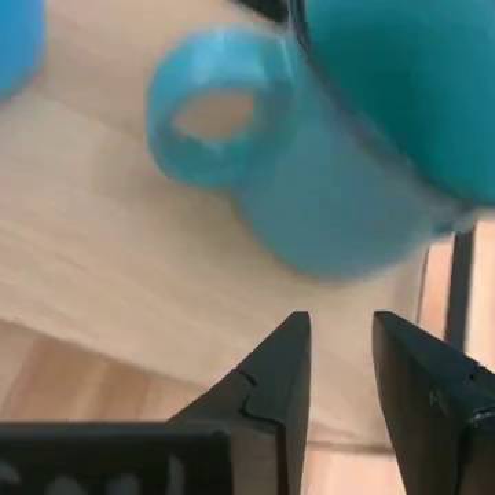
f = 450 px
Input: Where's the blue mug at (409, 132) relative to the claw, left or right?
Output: right
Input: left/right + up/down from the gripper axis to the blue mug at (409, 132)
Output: 0.036m to the right and 0.036m up
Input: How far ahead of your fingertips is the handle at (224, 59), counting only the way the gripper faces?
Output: 0.049m
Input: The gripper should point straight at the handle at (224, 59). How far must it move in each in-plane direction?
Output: 0.033m to the left and 0.062m up
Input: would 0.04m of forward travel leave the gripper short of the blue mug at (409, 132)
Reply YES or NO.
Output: YES
